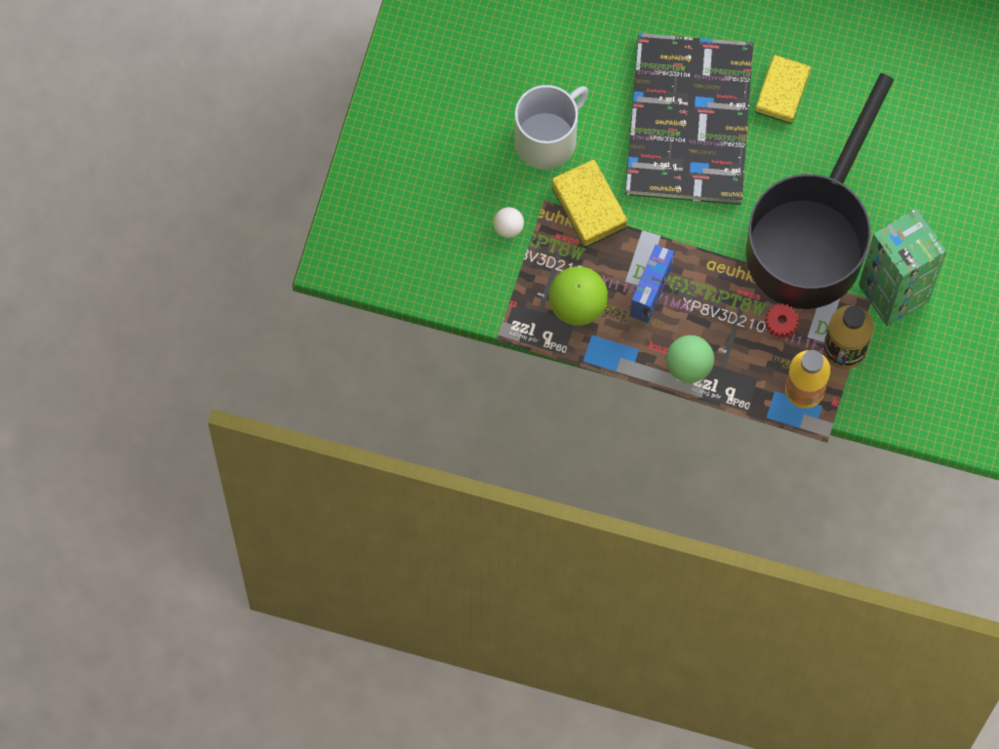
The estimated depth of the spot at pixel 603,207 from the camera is seventeen feet.
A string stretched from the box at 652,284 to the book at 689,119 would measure one foot.
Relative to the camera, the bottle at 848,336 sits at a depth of seventeen feet.
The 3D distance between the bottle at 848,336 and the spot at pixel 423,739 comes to four feet.
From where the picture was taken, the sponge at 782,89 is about eighteen feet away.
